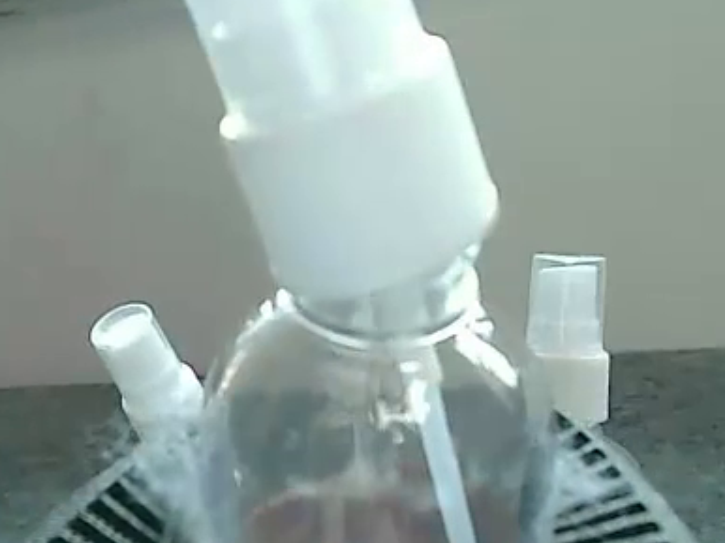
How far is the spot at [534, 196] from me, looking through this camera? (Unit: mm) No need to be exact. Looks like 438 millimetres.
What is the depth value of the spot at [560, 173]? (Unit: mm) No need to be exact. Close to 431 millimetres.
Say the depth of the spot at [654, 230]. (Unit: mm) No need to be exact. About 434 millimetres from the camera.
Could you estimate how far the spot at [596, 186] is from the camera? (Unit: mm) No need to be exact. Its depth is about 431 millimetres.
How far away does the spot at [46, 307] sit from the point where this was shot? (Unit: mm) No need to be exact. Depth: 515 millimetres.
